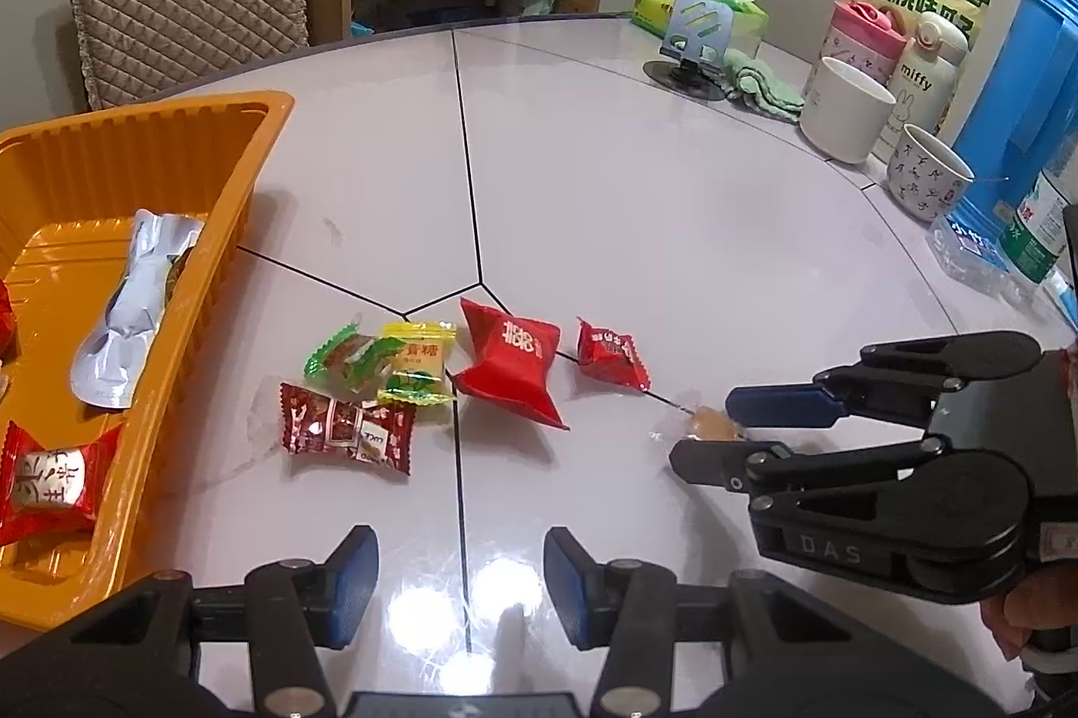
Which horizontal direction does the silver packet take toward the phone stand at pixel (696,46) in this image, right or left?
Right.

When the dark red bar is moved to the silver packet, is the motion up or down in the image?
Up.

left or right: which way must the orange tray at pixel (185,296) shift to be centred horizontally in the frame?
Right.

